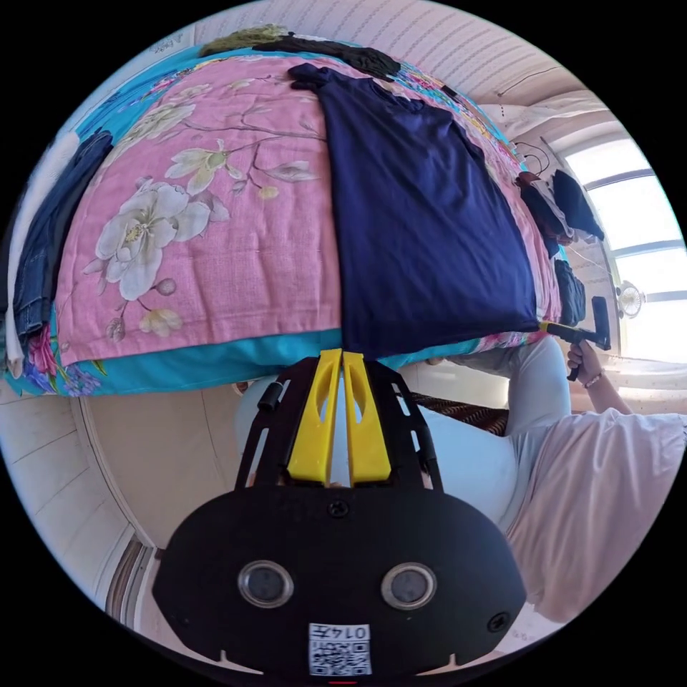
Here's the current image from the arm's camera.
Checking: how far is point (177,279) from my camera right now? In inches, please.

Roughly 5.2 inches.

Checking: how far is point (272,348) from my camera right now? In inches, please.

Roughly 7.4 inches.

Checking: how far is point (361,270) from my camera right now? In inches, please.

Roughly 7.6 inches.

